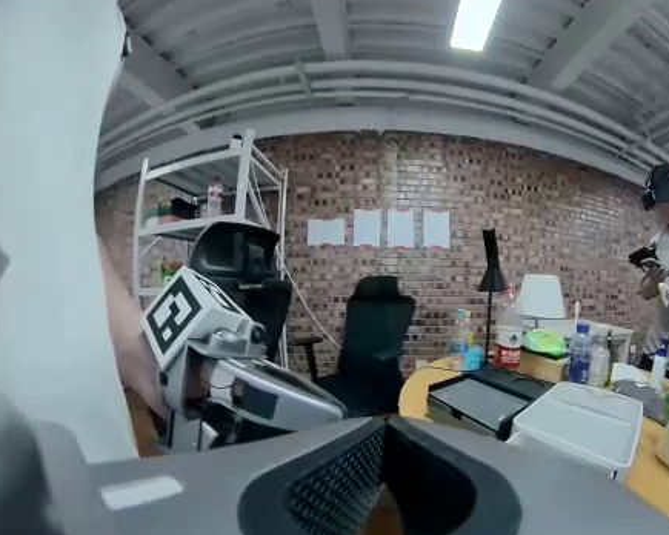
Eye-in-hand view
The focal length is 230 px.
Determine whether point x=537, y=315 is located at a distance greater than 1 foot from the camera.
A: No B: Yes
B
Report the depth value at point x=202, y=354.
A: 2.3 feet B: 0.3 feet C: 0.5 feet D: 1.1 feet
C
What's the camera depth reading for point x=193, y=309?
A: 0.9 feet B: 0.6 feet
B
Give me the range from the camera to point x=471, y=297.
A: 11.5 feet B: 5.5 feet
B
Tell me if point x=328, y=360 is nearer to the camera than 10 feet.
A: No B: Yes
B
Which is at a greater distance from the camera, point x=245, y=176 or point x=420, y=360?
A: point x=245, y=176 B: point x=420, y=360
B
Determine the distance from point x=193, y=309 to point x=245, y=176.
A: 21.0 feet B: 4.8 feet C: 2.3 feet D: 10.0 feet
B
